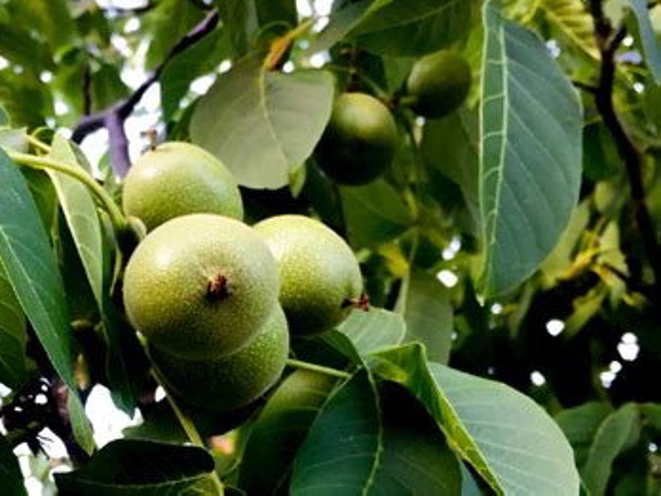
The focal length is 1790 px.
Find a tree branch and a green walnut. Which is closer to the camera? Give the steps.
Tree branch: at (133, 99), depth ≈ 85.9 cm
Green walnut: at (200, 286), depth ≈ 52.2 cm
Depths: 52.2 < 85.9
Answer: green walnut
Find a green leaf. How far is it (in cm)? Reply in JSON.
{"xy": [23, 255], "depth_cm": 50.6}
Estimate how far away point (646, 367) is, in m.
0.92
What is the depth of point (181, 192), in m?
0.58
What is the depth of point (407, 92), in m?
0.79
